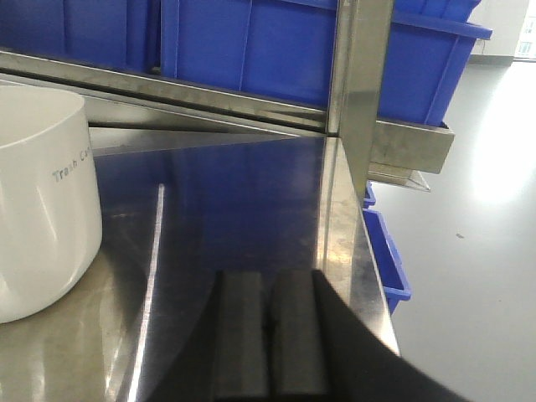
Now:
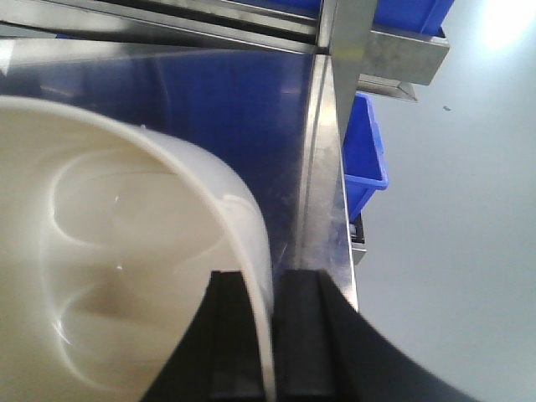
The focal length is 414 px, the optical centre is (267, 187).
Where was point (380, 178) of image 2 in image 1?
[402, 288]
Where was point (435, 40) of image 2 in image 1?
[440, 129]
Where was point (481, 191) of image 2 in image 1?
[513, 319]
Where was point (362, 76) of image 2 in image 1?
[372, 166]
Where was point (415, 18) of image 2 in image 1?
[417, 111]
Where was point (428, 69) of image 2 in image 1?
[436, 157]
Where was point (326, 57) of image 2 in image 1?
[336, 139]
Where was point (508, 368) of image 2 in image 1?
out of view
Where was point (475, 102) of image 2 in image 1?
[488, 231]
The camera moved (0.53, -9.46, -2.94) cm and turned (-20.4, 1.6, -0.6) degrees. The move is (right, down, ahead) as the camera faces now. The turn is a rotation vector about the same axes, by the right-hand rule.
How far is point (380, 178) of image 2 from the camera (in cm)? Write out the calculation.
Match in image 1: (402, 288)
Lens distortion: small
With the camera's turn undone = (402, 288) rotated by (20.4, -1.6, 0.6) degrees = (386, 140)
Shift in y = 140 - 178 = -38 px
Pixels from centre = 140 - 187 = -47 px
Depth = (focal length * move down - pixels from centre * move ahead) / shift = (414 * (-9.46) - (-47) * (-2.94)) / (-38) = (-3916.44 - 138.18) / (-38) = -4054.62 / (-38) = 106.7 cm
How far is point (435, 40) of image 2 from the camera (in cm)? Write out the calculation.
Match in image 1: (440, 129)
Lens distortion: small
With the camera's turn undone = (440, 129) rotated by (20.4, -1.6, 0.6) degrees = (448, -33)
Shift in y = -33 - 40 = -73 px
Pixels from centre = -33 - 187 = -220 px
Depth = (focal length * move down - pixels from centre * move ahead) / shift = (414 * (-9.46) - (-220) * (-2.94)) / (-73) = (-3916.44 - 646.8) / (-73) = -4563.24 / (-73) = 62.5 cm
